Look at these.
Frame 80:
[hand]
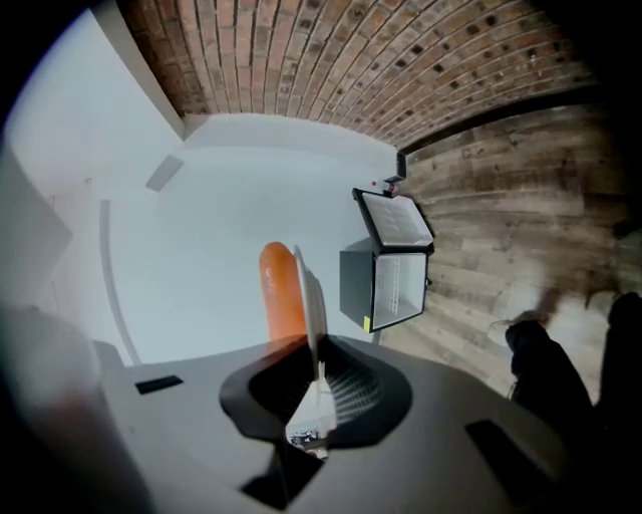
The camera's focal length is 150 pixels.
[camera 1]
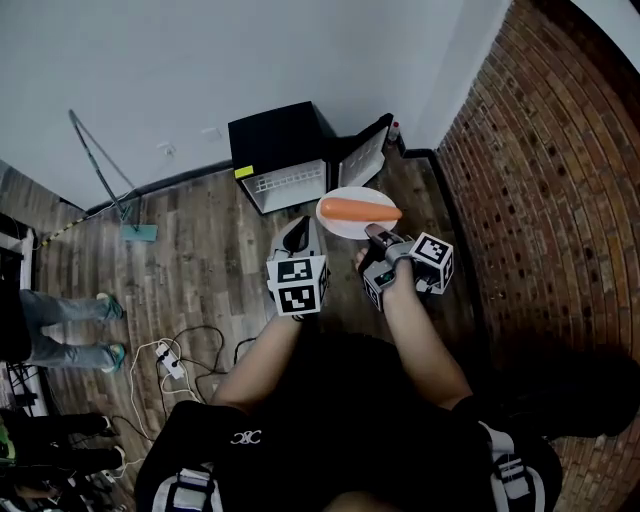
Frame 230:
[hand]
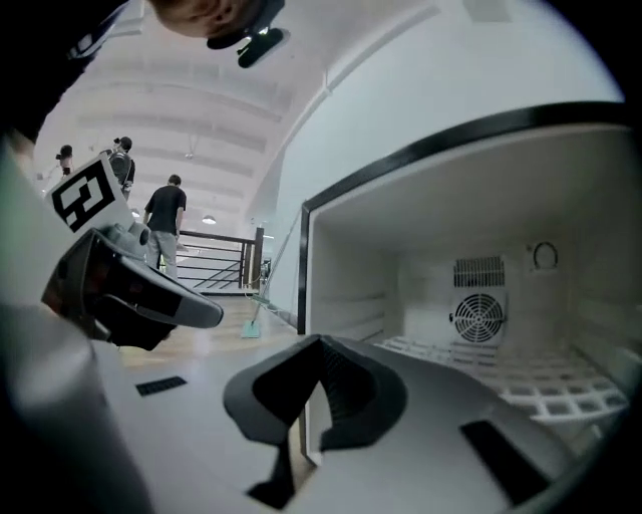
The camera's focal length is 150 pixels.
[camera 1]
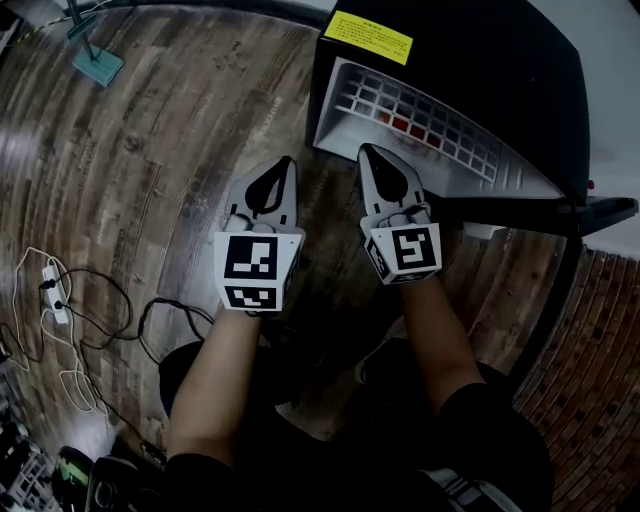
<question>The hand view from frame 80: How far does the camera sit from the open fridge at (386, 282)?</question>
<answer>The camera sees the open fridge at (386, 282) at a depth of 885 mm.</answer>
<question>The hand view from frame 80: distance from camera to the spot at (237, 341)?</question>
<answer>The spot at (237, 341) appears at a camera distance of 851 mm.</answer>
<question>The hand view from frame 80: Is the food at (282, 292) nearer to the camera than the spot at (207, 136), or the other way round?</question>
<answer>Checking the spot at (207, 136) against the food at (282, 292), the one with less depth is the food at (282, 292).</answer>
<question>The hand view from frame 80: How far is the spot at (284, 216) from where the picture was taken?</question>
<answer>Measured from the camera, the spot at (284, 216) is 864 mm away.</answer>
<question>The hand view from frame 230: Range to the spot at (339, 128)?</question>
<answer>The distance between the lens and the spot at (339, 128) is 842 mm.</answer>
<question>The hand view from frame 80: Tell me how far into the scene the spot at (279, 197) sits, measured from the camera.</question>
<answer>The distance from the camera to the spot at (279, 197) is 840 mm.</answer>
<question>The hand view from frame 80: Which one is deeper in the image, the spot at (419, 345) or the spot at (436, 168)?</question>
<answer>Between the spot at (436, 168) and the spot at (419, 345), the object deeper in the scene is the spot at (419, 345).</answer>
